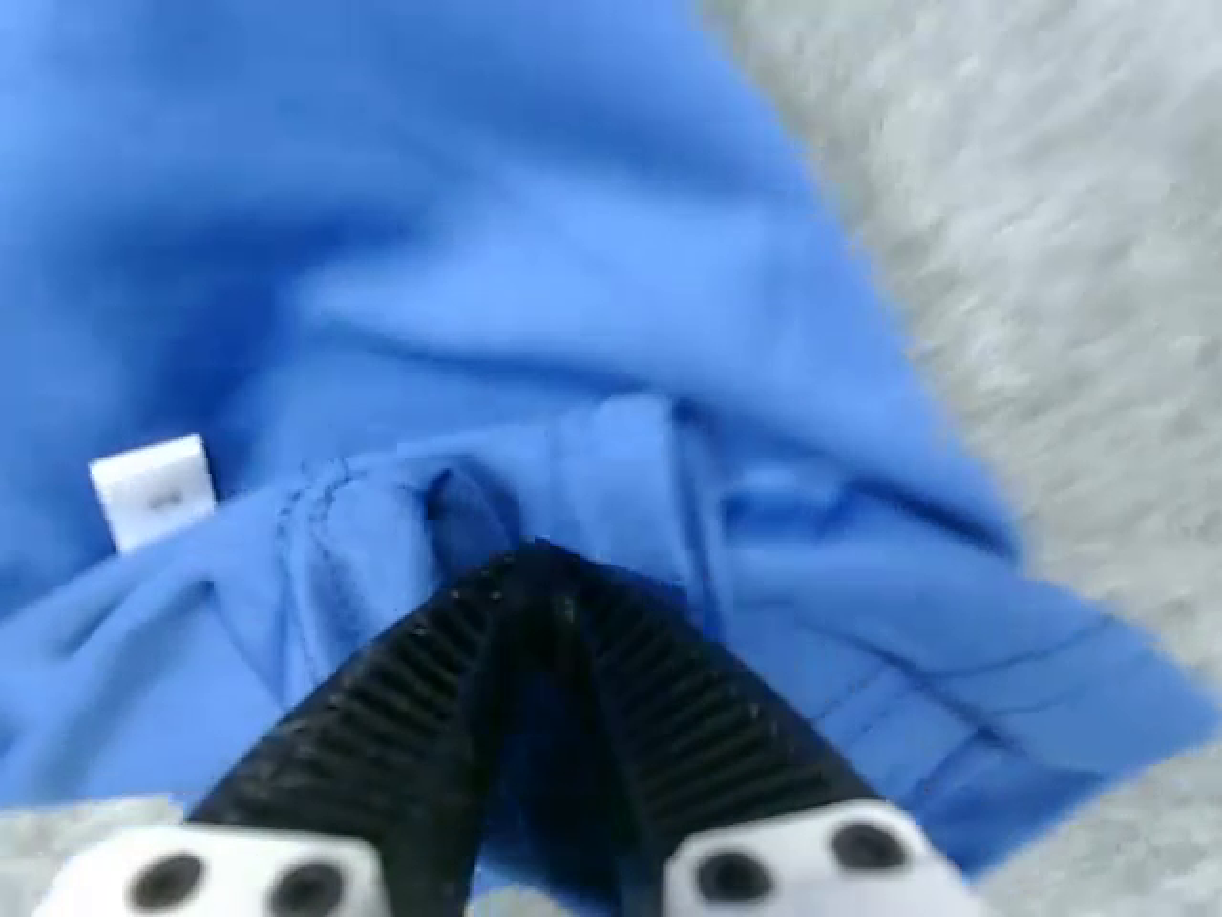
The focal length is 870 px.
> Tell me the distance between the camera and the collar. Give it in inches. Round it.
5 inches.
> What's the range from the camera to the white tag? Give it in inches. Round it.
5 inches.
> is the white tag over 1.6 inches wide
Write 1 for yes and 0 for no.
0
